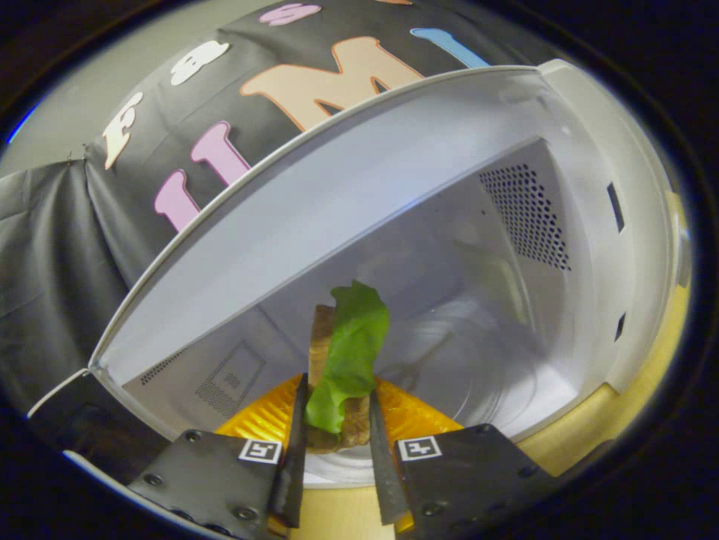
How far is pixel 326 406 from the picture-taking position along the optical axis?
9.6 cm

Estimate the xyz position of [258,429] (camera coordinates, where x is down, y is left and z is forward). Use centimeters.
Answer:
(7.4, 3.9, 7.1)

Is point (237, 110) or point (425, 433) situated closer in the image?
point (425, 433)

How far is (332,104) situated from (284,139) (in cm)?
12.3

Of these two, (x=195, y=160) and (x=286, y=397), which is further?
(x=195, y=160)

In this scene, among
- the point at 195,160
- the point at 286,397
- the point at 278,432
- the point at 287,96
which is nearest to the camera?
the point at 278,432

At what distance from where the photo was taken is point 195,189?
0.409m

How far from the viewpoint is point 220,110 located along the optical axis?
0.350m

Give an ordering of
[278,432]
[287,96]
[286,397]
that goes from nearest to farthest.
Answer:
[278,432] → [286,397] → [287,96]

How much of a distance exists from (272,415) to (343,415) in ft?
0.112

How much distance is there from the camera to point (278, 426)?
0.076 m

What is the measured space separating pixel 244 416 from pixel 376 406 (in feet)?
0.200

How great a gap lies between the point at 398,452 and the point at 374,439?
0.080 ft

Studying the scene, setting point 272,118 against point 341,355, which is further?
point 272,118

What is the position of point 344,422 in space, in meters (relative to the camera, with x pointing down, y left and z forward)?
(0.086, 0.005, 0.097)

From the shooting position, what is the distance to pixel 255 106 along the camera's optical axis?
352 mm

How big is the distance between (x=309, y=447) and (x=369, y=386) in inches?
1.93

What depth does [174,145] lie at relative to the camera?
0.371m

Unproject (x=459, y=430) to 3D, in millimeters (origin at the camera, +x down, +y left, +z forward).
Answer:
(66, -39, 64)

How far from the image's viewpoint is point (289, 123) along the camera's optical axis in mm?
367

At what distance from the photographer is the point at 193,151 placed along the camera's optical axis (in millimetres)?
379

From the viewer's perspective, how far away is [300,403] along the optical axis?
0.097m

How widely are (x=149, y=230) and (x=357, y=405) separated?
664 mm
